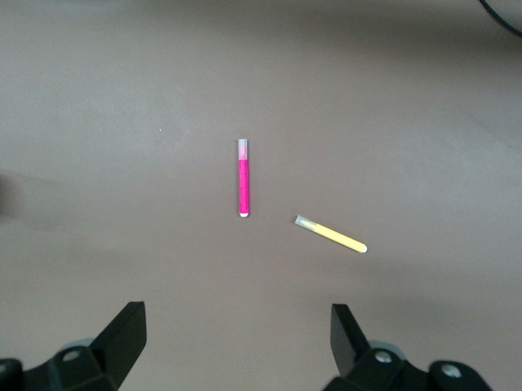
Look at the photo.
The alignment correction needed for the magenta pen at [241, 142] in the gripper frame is 22mm to the left and 107mm up.
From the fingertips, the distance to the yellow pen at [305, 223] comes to 395mm.
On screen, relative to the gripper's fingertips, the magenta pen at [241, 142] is higher.
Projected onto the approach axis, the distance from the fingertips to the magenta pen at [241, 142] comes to 395mm.
